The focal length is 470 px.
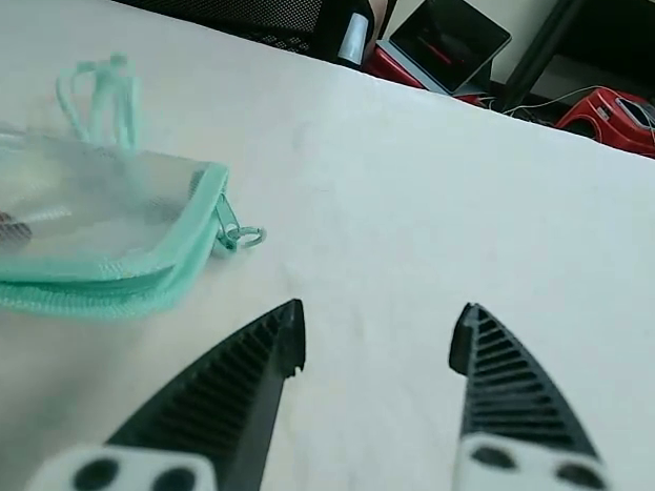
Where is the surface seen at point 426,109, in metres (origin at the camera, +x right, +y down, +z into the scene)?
(0.092, -0.127, 0.441)

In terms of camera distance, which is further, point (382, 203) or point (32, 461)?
point (382, 203)

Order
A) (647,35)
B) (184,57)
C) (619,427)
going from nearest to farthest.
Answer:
(619,427), (184,57), (647,35)

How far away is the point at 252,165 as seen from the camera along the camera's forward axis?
0.33m

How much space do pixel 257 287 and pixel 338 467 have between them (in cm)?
10.2

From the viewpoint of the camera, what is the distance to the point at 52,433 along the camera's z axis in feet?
0.64

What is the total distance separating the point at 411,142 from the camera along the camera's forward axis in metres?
0.40

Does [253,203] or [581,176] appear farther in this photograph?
[581,176]

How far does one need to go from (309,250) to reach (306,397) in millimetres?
94

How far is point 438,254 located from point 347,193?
77mm

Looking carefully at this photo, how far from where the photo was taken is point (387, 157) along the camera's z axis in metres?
0.38

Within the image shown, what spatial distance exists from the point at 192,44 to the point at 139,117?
117 millimetres

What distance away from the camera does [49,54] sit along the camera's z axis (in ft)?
1.16

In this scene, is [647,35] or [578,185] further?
[647,35]

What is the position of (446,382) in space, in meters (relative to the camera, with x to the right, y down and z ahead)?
(0.064, 0.073, 0.253)

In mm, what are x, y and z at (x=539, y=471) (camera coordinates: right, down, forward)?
(32, 34, 70)

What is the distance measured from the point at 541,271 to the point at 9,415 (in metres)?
0.32

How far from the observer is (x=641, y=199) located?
1.421 ft

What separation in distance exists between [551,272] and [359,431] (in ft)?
0.64

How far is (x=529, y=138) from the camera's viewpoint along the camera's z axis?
45.5 cm

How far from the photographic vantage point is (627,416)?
0.877ft

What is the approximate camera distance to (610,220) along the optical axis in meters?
0.40

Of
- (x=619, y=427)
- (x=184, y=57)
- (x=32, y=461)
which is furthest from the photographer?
(x=184, y=57)
